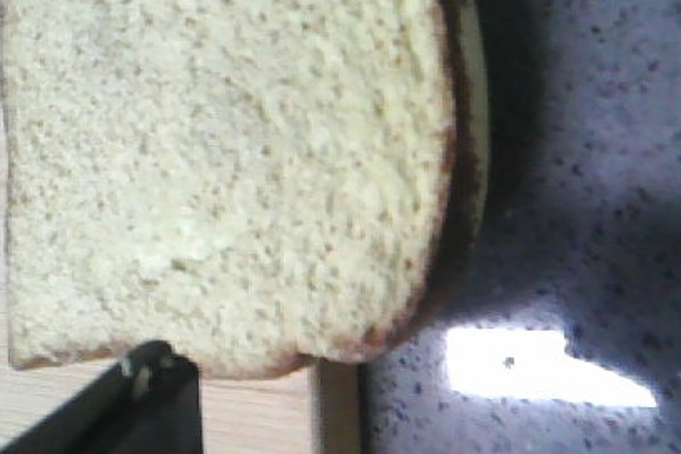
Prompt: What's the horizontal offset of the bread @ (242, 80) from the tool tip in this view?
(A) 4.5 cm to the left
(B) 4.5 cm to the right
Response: A

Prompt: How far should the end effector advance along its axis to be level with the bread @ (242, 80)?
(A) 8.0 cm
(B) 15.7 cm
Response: A

